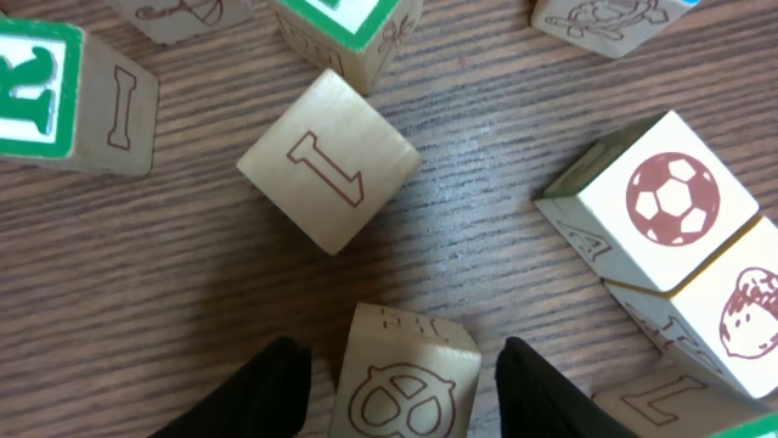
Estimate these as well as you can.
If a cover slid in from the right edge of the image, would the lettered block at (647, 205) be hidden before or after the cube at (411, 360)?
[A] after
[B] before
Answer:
[B] before
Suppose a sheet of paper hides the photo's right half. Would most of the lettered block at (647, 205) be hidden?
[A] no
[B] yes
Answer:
[B] yes
